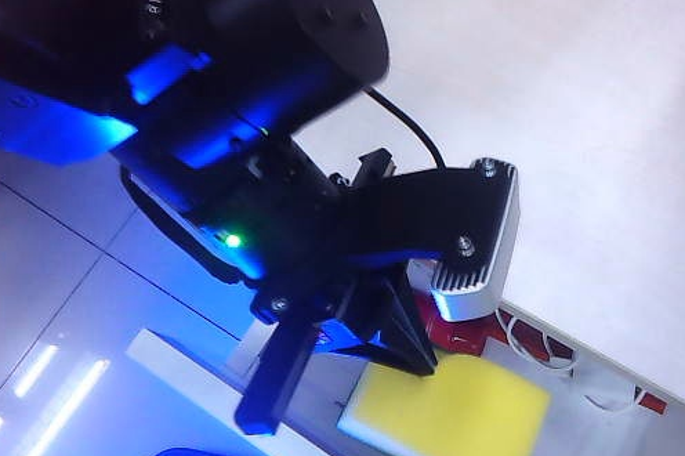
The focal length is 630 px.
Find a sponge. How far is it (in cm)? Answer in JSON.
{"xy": [452, 424], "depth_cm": 34.1}
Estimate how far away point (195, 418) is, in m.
1.112
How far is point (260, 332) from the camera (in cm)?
47.9
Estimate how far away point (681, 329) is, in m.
0.350
